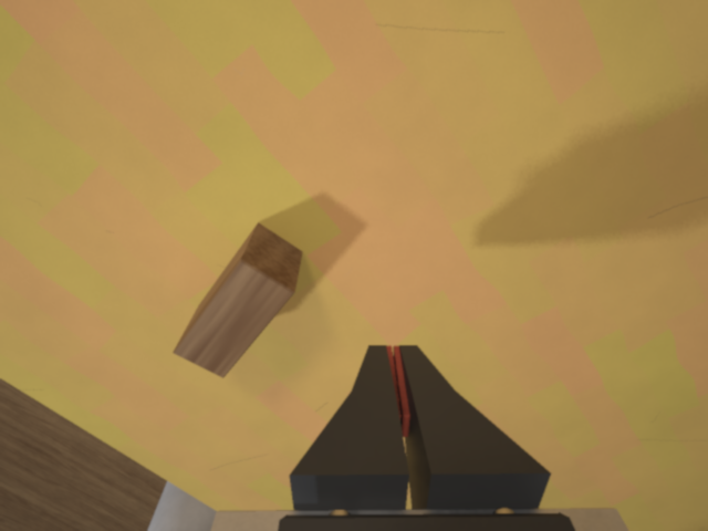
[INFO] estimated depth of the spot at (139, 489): 1.62 m
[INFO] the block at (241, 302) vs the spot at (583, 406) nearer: the block at (241, 302)
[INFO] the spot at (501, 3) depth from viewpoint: 0.15 m
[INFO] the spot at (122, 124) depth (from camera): 0.16 m
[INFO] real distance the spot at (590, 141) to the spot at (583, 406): 0.16 m
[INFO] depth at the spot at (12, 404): 1.38 m
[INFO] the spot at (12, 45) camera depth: 0.15 m
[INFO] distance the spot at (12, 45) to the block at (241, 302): 0.12 m
